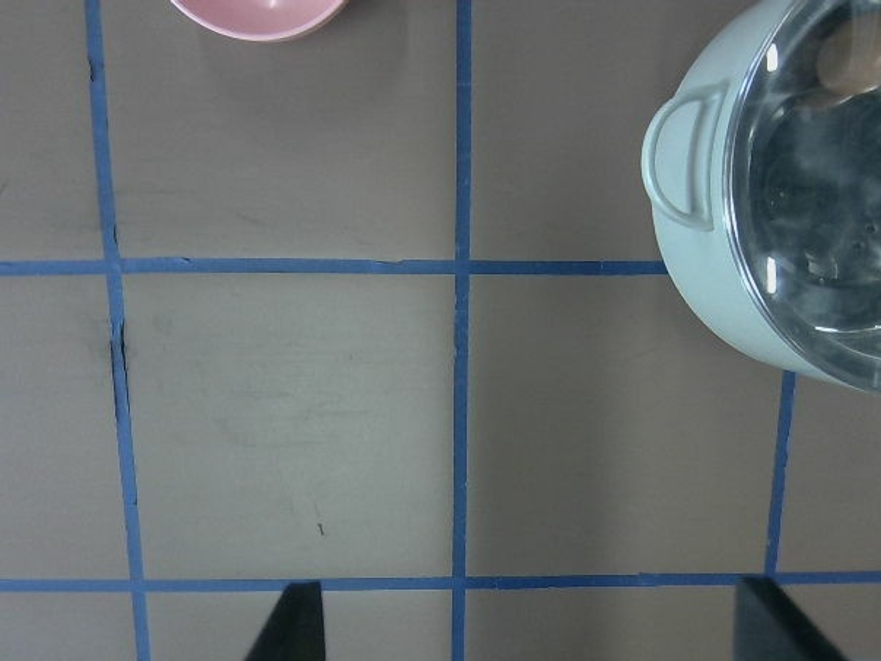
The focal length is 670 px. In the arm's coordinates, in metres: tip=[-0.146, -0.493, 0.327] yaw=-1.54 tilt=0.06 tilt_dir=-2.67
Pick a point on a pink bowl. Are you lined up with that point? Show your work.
Pink bowl: at (248, 28)
Where the gripper would land: (476, 360)
Offset right in the image ≈ -0.135 m
Offset up in the image ≈ 0.211 m
Image right, in the arm's axes = (cos(yaw), sin(yaw)) = (cos(-1.54), sin(-1.54)) = (0.031, -1.000)
Image up, in the arm's axes = (-sin(yaw), cos(yaw)) = (1.000, 0.031)
Move = offset right × image right + offset up × image up = -0.135 × (0.031, -1.000) + 0.211 × (1.000, 0.031) = (0.207, 0.142) m
Target = tip + move = (-0.146, -0.493) + (0.207, 0.142) = (0.061, -0.351) m
Length of the move = √(0.207² + 0.142²) = 0.251 m
Lined up (within 0.02 m)? 0.251 ≥ 0.02, so no
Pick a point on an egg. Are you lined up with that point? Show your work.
Egg: at (864, 54)
Where the gripper would land: (476, 360)
Offset right in the image ≈ 0.226 m
Offset up in the image ≈ 0.188 m
Image right, in the arm's axes = (cos(yaw), sin(yaw)) = (cos(-1.54), sin(-1.54)) = (0.031, -1.000)
Image up, in the arm's axes = (-sin(yaw), cos(yaw)) = (1.000, 0.031)
Move = offset right × image right + offset up × image up = 0.226 × (0.031, -1.000) + 0.188 × (1.000, 0.031) = (0.195, -0.220) m
Target = tip + move = (-0.146, -0.493) + (0.195, -0.220) = (0.049, -0.713) m
Length of the move = √(0.195² + (-0.220)²) = 0.294 m
Lined up (within 0.02 m)? 0.294 ≥ 0.02, so no
